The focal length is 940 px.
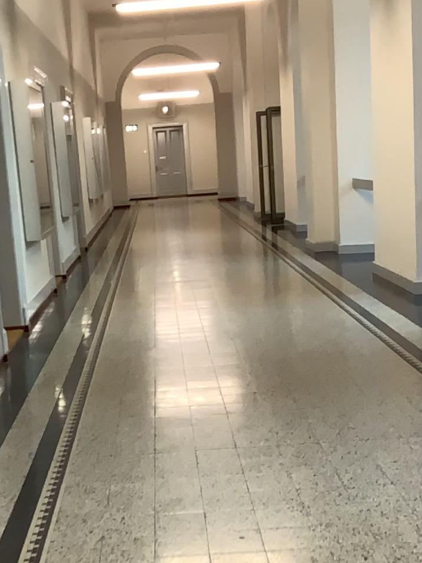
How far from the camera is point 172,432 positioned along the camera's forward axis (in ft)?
15.7

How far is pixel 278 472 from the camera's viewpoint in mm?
4167

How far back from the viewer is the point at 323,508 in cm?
374

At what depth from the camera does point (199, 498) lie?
389cm
